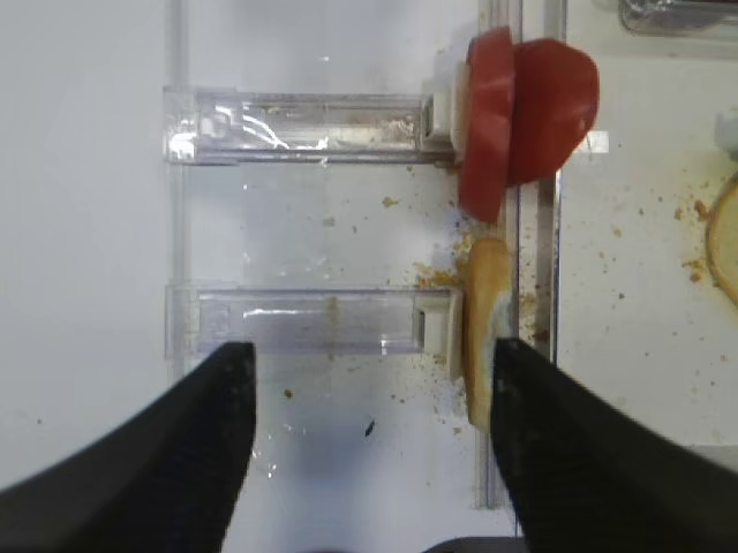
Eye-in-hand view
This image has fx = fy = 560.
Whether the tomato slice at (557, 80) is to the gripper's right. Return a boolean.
true

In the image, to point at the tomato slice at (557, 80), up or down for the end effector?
up

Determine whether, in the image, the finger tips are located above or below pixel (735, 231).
below

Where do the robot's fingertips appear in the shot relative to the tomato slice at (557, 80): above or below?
below

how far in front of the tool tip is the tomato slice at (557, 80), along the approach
137 mm

